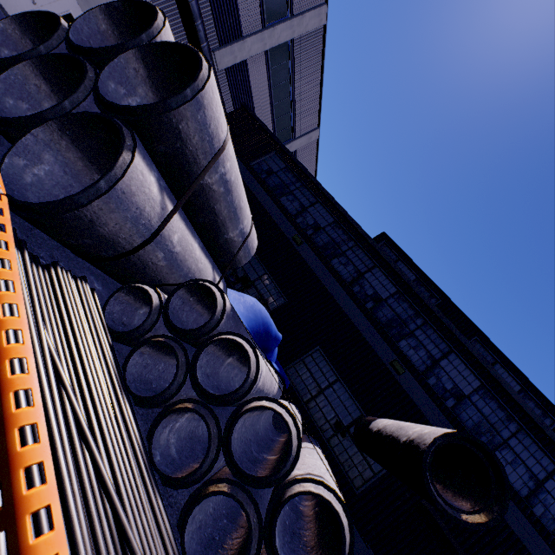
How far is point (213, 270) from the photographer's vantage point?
25.2 ft

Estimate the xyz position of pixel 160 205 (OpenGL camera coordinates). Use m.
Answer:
(-2.01, 1.24, -4.79)

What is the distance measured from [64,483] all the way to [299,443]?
251cm

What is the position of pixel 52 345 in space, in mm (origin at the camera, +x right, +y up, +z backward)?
(-2377, -719, -2932)

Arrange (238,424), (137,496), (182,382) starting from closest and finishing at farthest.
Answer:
(137,496) < (238,424) < (182,382)

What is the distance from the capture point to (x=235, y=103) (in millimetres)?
18000

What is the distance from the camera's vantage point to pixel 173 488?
11.6 feet

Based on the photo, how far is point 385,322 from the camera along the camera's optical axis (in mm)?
9977

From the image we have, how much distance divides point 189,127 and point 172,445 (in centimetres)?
514

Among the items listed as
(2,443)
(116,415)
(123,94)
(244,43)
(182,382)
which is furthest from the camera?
(244,43)

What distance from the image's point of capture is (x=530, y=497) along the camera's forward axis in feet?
25.2

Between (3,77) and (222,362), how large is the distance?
6594 mm

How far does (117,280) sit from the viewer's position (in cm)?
564

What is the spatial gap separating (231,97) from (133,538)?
2049cm

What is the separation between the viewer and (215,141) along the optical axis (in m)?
5.37

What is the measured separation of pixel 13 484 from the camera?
0.80 metres

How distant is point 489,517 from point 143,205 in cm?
637

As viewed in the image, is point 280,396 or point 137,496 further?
point 280,396

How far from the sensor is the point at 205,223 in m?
6.91

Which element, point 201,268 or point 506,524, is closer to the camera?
point 201,268

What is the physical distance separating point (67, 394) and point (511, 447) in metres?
11.2

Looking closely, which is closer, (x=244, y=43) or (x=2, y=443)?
(x=2, y=443)

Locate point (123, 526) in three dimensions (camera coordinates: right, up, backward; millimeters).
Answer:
(-1337, -2165, -2410)
